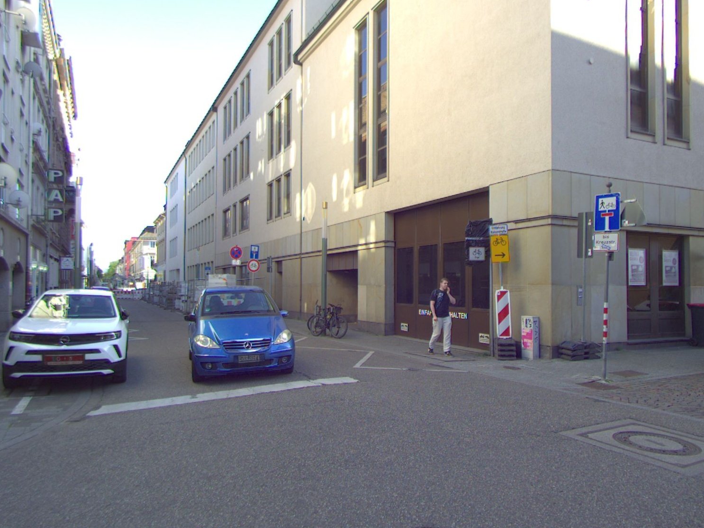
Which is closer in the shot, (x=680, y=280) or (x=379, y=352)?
(x=379, y=352)

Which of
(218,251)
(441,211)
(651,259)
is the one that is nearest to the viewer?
(651,259)

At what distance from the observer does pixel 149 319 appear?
2063cm

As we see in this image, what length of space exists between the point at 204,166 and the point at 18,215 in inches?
1014

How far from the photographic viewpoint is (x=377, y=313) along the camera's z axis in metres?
16.4

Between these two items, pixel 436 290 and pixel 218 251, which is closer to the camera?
pixel 436 290

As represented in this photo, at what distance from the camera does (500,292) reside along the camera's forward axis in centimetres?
1093

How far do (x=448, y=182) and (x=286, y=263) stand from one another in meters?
12.7

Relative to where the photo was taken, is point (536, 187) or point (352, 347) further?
point (352, 347)

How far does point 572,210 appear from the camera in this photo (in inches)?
421

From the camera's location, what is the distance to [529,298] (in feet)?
35.3

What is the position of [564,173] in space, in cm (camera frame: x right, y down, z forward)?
(472, -193, 1063)

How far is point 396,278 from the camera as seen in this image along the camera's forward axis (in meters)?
16.9

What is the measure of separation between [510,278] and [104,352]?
8677 mm

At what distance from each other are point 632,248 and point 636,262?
0.35m

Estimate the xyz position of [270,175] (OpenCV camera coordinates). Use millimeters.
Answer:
(-4612, -4811, 26487)

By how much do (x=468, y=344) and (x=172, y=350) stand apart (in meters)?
7.68

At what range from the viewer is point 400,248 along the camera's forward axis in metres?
16.7

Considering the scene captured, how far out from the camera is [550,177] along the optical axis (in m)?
10.4

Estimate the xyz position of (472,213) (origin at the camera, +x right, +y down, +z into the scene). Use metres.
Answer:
(3.33, -1.36, 13.13)

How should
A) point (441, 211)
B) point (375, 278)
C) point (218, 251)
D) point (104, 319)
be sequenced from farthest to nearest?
point (218, 251) > point (375, 278) > point (441, 211) > point (104, 319)

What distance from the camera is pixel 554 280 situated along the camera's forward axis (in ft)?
34.3

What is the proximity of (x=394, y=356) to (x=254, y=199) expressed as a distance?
68.9 ft
